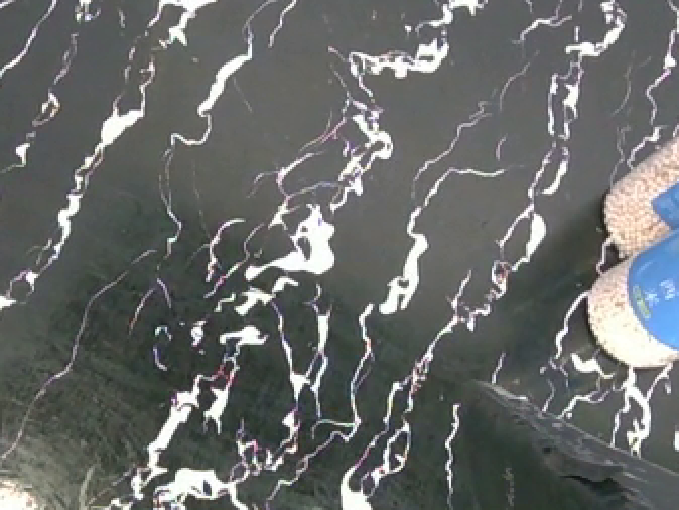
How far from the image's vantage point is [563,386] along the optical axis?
0.431 meters

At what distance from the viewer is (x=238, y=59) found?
45.7cm

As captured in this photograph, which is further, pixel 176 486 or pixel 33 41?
pixel 33 41

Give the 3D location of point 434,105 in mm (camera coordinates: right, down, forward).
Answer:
(54, -87, 479)

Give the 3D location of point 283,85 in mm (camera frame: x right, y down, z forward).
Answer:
(-33, -97, 458)

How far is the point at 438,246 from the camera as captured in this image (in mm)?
444

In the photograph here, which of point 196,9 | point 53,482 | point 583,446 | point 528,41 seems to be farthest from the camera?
point 528,41

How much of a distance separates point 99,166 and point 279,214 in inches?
3.92

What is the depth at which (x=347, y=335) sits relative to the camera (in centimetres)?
41.1

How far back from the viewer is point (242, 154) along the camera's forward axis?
1.429 feet

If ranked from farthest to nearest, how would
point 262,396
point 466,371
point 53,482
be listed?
point 466,371
point 262,396
point 53,482

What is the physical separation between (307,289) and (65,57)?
7.38 inches

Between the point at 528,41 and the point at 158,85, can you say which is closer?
the point at 158,85

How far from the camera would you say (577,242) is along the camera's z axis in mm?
467

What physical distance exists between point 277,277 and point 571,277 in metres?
0.168

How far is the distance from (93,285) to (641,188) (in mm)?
295

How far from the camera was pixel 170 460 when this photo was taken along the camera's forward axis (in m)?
0.365

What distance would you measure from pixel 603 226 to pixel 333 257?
0.164 m

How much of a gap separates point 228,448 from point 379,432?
0.253 ft

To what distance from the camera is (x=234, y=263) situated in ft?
1.346

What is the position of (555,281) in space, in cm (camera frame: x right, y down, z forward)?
(11.9, 1.5, 45.4)

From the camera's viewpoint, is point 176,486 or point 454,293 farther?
point 454,293

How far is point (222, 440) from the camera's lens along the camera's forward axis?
0.374 metres
